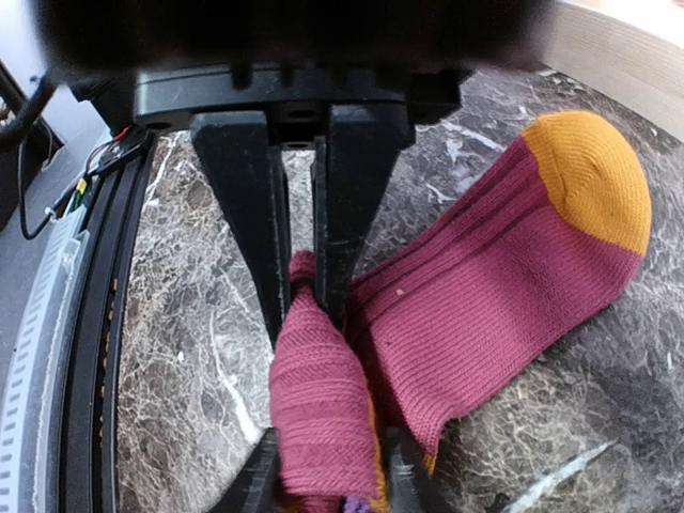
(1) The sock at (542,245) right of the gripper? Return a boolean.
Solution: true
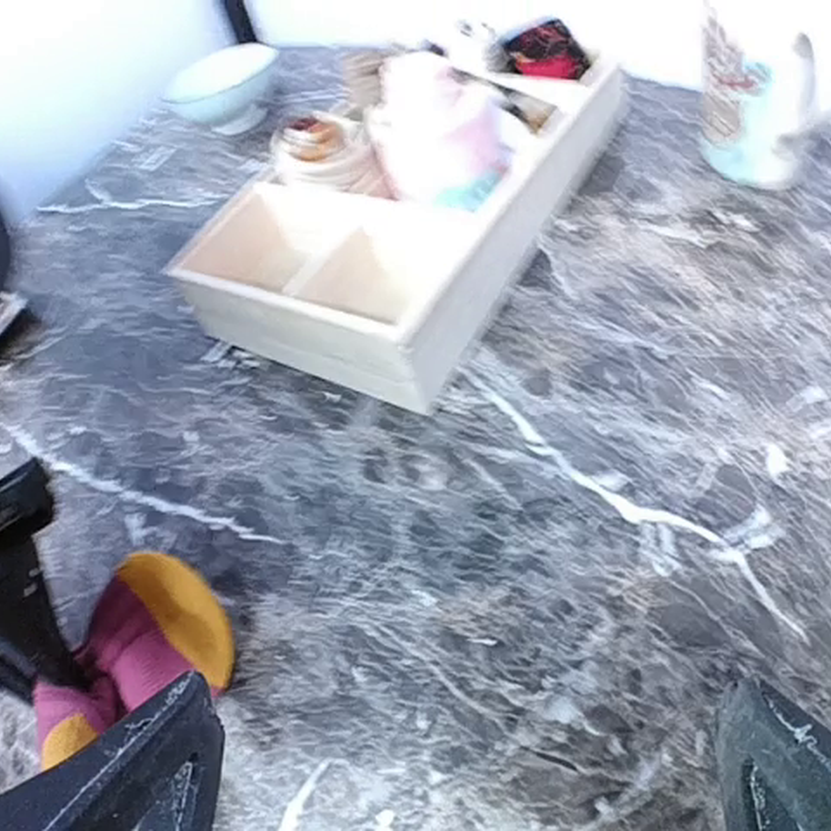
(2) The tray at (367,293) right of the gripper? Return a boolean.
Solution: false
